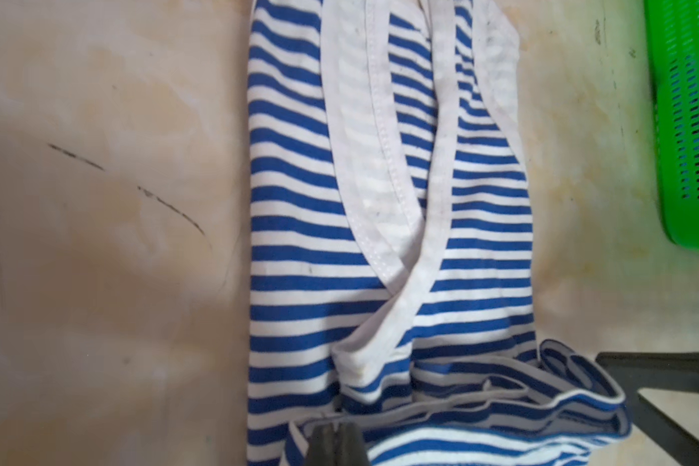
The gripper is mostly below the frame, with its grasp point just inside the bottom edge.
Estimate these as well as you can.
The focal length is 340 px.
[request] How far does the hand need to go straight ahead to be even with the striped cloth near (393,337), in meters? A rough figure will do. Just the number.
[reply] 0.04
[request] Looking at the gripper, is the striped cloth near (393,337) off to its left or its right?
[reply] right
